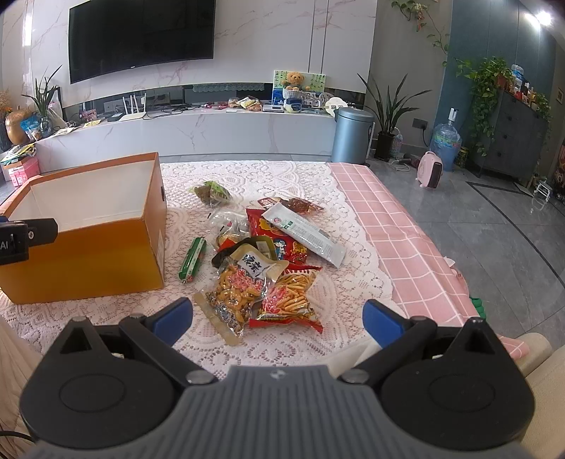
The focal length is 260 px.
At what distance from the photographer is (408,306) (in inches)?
13.46

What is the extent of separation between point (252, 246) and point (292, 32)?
1.90 meters

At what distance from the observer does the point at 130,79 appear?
5.039 feet

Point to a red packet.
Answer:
(279, 237)

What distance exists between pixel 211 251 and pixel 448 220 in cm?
144.8

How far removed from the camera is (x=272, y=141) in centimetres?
178.4

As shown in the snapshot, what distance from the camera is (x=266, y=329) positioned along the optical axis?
12.13 inches

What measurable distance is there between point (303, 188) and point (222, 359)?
41.6cm

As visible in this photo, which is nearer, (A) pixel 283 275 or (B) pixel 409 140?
(A) pixel 283 275

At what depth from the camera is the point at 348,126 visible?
1571mm

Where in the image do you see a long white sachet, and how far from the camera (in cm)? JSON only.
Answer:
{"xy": [305, 233], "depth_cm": 40.8}

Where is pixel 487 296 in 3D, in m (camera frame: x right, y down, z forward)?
(0.931, 0.259, 0.886)

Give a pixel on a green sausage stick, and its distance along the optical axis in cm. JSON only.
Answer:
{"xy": [192, 260], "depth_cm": 36.1}

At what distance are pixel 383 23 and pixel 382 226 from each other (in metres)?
2.04

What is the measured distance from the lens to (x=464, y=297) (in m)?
0.36

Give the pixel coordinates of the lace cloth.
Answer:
(318,198)

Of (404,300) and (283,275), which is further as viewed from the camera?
(404,300)

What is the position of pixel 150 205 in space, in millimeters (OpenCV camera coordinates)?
(-169, -44, 320)

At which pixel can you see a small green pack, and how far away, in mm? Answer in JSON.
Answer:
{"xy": [212, 192], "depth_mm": 469}

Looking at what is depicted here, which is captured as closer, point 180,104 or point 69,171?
point 69,171

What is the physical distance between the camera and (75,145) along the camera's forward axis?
1526 millimetres

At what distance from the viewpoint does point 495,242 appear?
120.7cm
